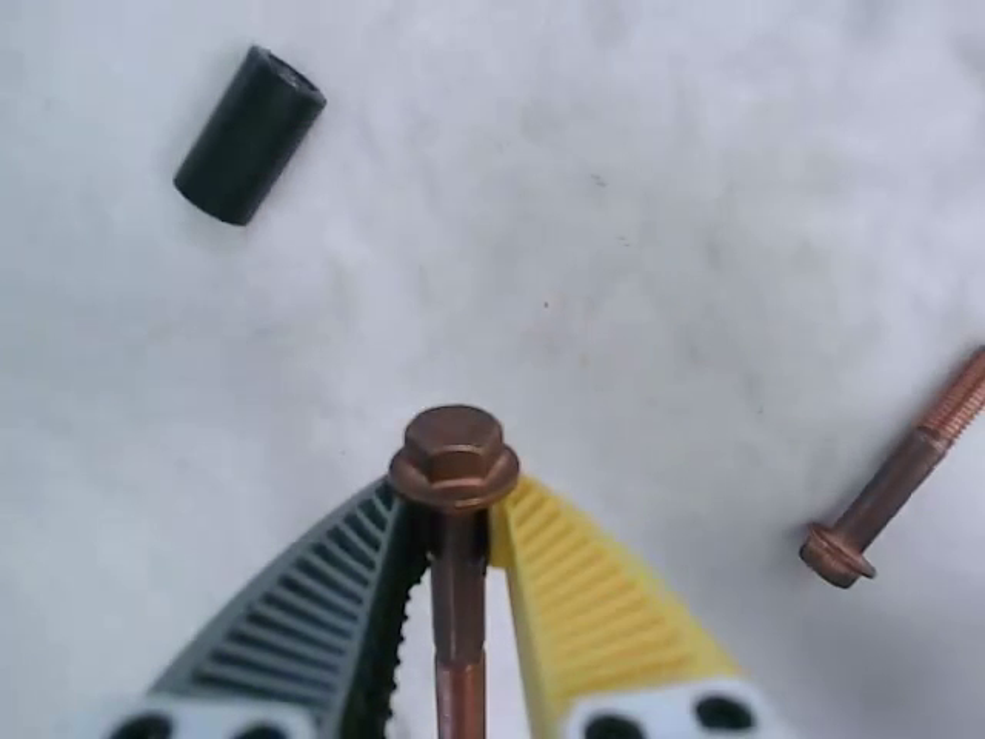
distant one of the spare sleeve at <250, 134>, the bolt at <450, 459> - The spare sleeve.
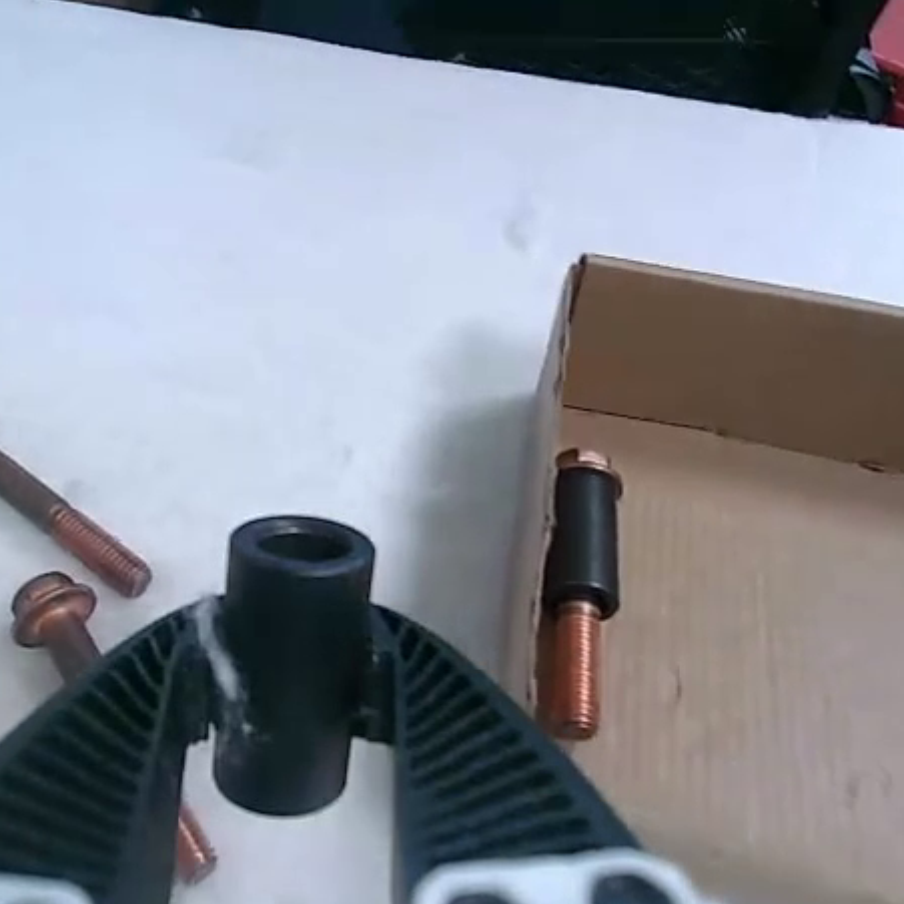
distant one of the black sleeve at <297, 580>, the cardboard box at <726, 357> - The cardboard box.
